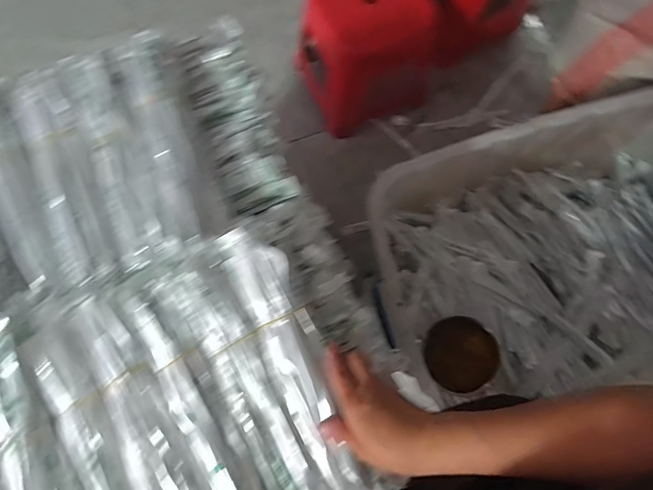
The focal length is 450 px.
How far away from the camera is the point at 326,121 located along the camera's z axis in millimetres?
1208

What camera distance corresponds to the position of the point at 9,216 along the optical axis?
48.3 cm

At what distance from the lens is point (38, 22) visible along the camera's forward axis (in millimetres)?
1298

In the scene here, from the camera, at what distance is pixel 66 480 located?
416 mm

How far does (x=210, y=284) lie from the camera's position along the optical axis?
439mm

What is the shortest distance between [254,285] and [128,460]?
197 mm

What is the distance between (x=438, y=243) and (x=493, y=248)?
0.381 ft

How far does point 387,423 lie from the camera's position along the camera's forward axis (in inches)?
14.50

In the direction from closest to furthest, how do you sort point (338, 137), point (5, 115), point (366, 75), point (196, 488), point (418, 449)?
point (418, 449)
point (196, 488)
point (5, 115)
point (366, 75)
point (338, 137)

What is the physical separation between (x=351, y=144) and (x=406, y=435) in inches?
38.92

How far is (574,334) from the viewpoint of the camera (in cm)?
83.0

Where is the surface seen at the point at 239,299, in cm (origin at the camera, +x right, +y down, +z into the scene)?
(-8.6, 5.5, 44.9)

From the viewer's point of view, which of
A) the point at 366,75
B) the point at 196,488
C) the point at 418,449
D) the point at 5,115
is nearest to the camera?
the point at 418,449

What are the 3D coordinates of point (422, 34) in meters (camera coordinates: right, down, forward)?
(0.231, -0.508, 1.088)

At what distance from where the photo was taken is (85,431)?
425mm

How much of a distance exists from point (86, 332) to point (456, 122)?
1102mm

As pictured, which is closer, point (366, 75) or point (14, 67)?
point (366, 75)

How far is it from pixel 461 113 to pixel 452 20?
277 mm

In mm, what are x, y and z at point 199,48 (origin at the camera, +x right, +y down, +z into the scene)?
(-157, -244, 560)

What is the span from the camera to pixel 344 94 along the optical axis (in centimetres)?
111.7

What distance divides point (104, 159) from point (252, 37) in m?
0.941

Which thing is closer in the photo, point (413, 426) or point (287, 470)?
point (413, 426)

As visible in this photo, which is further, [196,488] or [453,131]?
[453,131]
